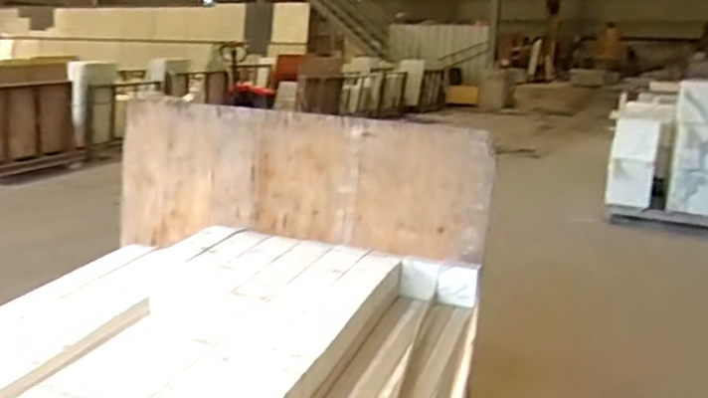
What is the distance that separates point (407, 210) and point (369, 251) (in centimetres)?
16.1

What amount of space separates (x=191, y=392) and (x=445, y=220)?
88.0 cm

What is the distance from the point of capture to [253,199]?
1854 mm

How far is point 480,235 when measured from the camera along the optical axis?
5.324 feet

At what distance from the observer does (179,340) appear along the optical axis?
1173 mm

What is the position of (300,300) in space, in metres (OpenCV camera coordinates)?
(-0.124, 0.238, 1.358)

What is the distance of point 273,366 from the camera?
44.15 inches

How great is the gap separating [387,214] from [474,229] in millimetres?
256

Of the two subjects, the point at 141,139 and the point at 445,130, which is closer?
the point at 445,130

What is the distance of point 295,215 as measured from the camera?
179.3 centimetres

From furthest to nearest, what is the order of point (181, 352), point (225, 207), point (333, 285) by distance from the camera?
point (225, 207)
point (333, 285)
point (181, 352)

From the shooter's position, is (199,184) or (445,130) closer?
(445,130)

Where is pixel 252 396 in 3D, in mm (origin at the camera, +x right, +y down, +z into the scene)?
(-185, 358, 1054)

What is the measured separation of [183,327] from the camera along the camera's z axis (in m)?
1.245

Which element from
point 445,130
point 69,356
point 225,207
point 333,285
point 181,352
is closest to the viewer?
point 181,352

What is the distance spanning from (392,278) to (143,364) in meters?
0.755

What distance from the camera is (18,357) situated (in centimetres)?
132.4

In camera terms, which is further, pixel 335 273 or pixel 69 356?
pixel 335 273

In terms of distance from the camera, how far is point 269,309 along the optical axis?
1.321 meters

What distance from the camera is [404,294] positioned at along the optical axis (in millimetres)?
1680

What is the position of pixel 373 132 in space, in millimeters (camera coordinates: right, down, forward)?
(57, -193, 1701)

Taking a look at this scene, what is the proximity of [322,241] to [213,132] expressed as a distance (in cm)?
50.6

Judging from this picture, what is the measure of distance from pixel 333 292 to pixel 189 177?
76.2 centimetres
